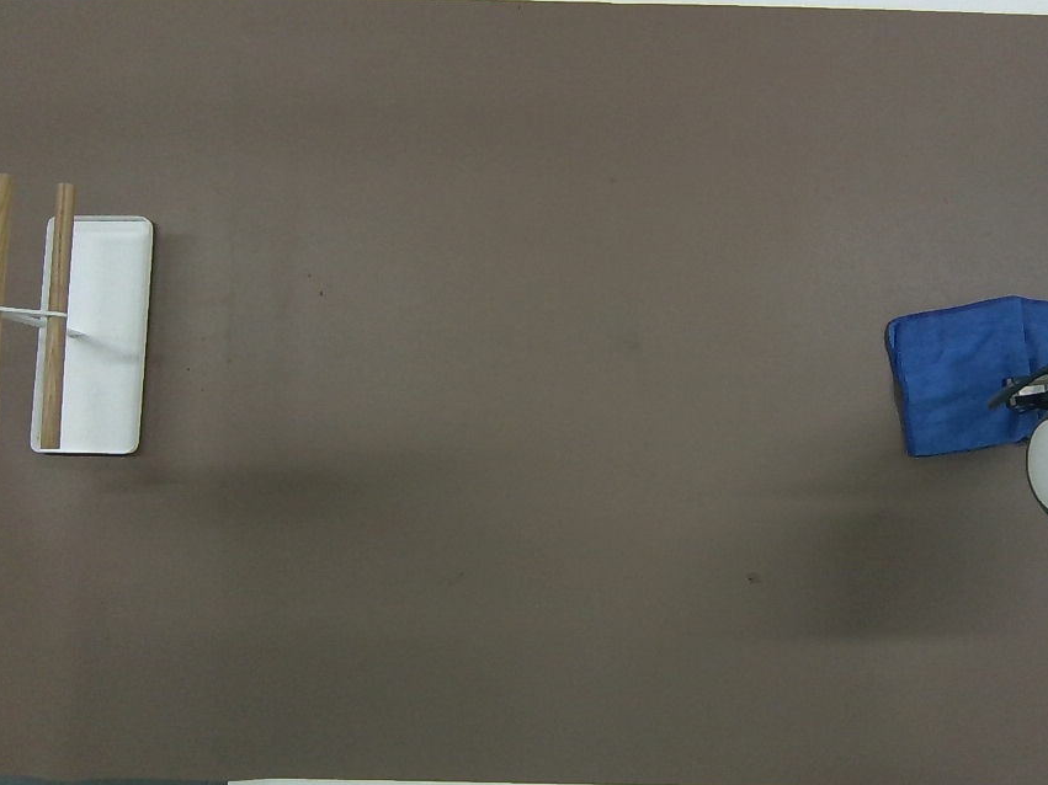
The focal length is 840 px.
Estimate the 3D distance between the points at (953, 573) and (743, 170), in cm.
46.1
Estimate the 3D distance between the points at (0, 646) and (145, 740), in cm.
16.9
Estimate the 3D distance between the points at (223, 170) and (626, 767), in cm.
72.5
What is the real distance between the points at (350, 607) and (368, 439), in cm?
16.7
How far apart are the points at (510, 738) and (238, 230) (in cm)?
57.6
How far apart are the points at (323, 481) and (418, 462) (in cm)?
9.6
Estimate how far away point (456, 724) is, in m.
0.818
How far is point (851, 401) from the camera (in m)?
0.850
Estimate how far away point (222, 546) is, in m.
0.834
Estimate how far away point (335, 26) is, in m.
0.879
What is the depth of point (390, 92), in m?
0.880
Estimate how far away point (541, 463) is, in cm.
84.6
